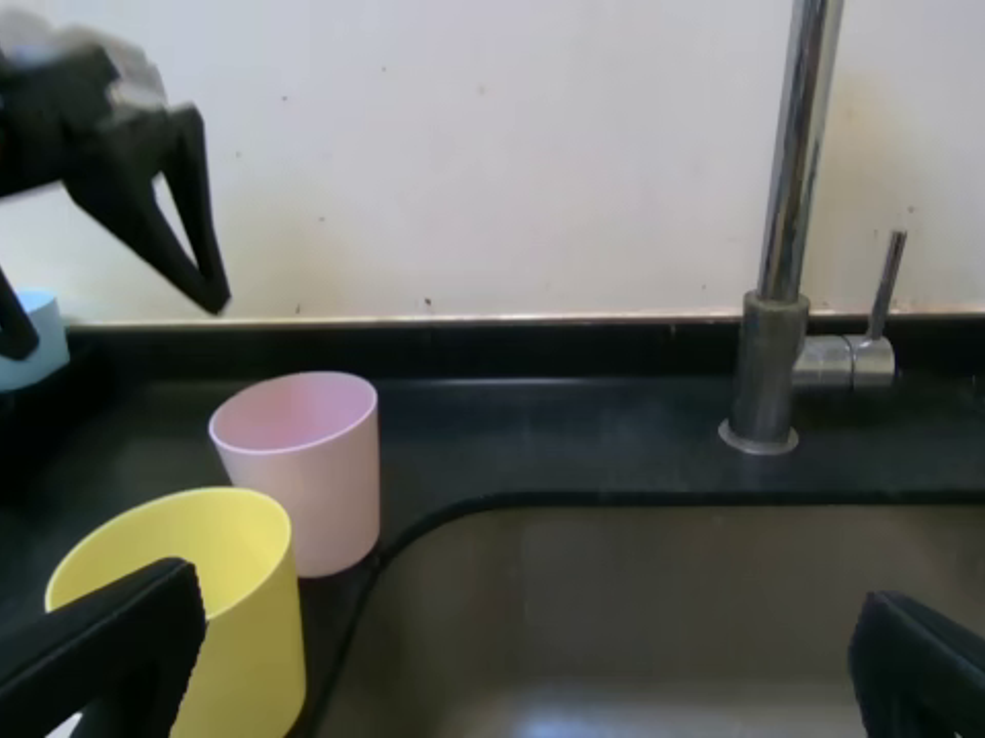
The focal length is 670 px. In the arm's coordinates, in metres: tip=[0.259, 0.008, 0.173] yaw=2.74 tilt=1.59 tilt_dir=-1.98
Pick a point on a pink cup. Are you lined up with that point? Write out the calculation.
Pink cup: pixel (298, 493)
Spot straight below the gripper: below the image
Error right in the image: about -0.112 m
Error up in the image: about 0.171 m
Image right, in the arm's axes = (cos(yaw), sin(yaw)) = (cos(2.74), sin(2.74)) = (-0.920, 0.391)
Image up, in the arm's axes = (-sin(yaw), cos(yaw)) = (-0.391, -0.920)
Move = error right * image right + error up * image up = -0.112 * (-0.920, 0.391) + 0.171 * (-0.391, -0.920) = (0.036, -0.201) m
Target = tip + move = (0.259, 0.008) + (0.036, -0.201) = (0.295, -0.193) m
Distance to move = sqrt(0.036^2 + (-0.201)^2) = 0.204 m
Lined up (within 0.02 m)? 0.204 >= 0.02, so no
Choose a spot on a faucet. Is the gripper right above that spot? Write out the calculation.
Faucet: pixel (776, 269)
Spot straight below the gripper: below the image
Error right in the image: about 0.136 m
Error up in the image: about 0.300 m
Image right, in the arm's axes = (cos(yaw), sin(yaw)) = (cos(2.74), sin(2.74)) = (-0.920, 0.391)
Image up, in the arm's axes = (-sin(yaw), cos(yaw)) = (-0.391, -0.920)
Move = error right * image right + error up * image up = 0.136 * (-0.920, 0.391) + 0.300 * (-0.391, -0.920) = (-0.242, -0.223) m
Target = tip + move = (0.259, 0.008) + (-0.242, -0.223) = (0.017, -0.215) m
Distance to move = sqrt((-0.242)^2 + (-0.223)^2) = 0.329 m
Lined up (within 0.02 m)? 0.329 >= 0.02, so no
